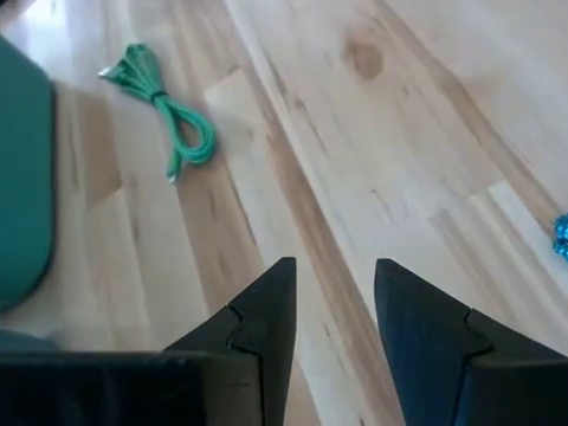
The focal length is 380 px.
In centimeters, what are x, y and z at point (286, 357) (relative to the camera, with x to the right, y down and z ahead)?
(0.1, 3.5, 9.3)

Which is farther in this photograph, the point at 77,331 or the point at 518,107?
the point at 77,331

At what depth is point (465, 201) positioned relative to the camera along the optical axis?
184mm

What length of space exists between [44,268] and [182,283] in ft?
0.451

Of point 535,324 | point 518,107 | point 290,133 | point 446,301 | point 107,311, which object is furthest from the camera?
point 107,311

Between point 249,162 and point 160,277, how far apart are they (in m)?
0.096

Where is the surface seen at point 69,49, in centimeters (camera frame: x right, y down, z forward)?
(-22.3, -17.1, 41.0)

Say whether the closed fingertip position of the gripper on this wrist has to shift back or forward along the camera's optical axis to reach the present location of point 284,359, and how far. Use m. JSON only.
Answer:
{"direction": "back", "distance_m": 0.021}

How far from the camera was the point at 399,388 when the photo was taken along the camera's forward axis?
0.281 ft

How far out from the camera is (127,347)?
0.829 ft

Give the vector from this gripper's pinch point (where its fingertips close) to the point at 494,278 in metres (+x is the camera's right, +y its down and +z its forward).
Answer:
(0.080, 0.010, 0.060)

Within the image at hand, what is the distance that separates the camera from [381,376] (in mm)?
178

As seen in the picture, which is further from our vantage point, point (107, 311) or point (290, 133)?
point (107, 311)

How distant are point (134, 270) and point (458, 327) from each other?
0.246 metres

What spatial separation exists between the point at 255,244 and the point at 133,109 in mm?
179

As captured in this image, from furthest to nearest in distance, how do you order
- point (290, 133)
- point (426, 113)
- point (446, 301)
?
point (290, 133), point (426, 113), point (446, 301)

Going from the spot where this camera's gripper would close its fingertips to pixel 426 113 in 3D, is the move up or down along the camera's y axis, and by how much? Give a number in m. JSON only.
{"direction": "up", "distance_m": 0.075}

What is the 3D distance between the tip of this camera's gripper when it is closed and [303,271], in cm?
10.5

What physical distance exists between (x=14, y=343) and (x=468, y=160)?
29.0 cm

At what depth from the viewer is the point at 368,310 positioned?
7.49 inches

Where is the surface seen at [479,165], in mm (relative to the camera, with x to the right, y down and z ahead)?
(98, -24, 186)

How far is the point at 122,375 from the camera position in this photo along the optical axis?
0.113 feet

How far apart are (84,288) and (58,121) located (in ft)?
0.591

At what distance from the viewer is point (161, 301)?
0.252 m

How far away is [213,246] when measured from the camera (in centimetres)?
24.6

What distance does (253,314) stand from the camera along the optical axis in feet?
0.236

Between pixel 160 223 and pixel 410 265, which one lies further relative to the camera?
pixel 160 223
